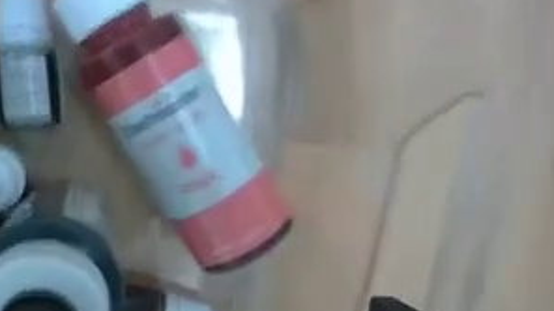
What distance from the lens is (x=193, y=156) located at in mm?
175

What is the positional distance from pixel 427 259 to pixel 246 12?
0.390ft

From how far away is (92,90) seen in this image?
17.8 centimetres

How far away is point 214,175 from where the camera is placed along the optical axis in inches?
6.97

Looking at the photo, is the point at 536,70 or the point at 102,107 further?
the point at 536,70

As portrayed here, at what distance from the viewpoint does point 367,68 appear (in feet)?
0.76

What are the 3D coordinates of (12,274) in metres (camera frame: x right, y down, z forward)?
(-0.048, 0.021, 0.104)

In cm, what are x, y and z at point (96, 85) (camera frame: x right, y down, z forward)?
(-5.3, -2.1, 17.6)

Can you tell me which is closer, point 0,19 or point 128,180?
point 0,19

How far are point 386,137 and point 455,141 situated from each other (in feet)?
0.10

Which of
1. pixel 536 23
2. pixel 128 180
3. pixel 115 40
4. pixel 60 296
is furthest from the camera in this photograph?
pixel 536 23

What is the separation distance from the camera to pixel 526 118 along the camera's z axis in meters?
0.25

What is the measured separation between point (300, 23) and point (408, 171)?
7.0 cm

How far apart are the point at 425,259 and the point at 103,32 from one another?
152 millimetres

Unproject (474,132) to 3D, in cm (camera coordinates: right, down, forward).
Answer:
(7.6, -0.8, 24.7)

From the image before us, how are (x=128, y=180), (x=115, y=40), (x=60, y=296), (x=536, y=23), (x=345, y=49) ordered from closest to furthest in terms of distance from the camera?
(x=60, y=296)
(x=115, y=40)
(x=128, y=180)
(x=345, y=49)
(x=536, y=23)

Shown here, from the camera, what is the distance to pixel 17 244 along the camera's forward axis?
11.3 cm

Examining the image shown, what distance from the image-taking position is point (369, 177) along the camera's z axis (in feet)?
0.77

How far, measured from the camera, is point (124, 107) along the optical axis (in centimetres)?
17.4

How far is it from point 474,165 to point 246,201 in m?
0.11

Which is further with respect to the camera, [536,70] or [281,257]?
[536,70]

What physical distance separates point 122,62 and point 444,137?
13.1 centimetres

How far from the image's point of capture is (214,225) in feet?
0.59
